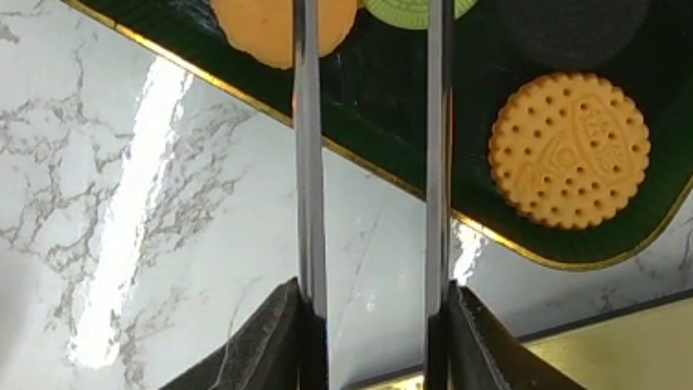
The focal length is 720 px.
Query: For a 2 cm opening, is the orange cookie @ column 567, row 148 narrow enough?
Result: nope
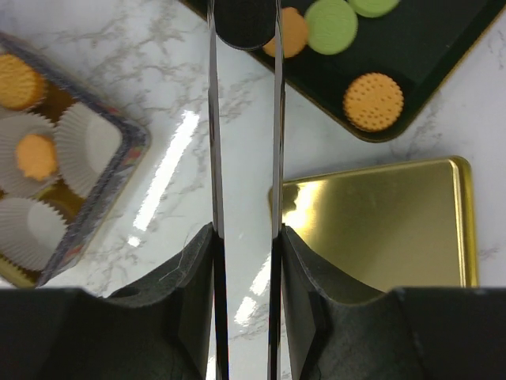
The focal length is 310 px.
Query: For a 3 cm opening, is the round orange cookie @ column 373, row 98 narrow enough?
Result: nope
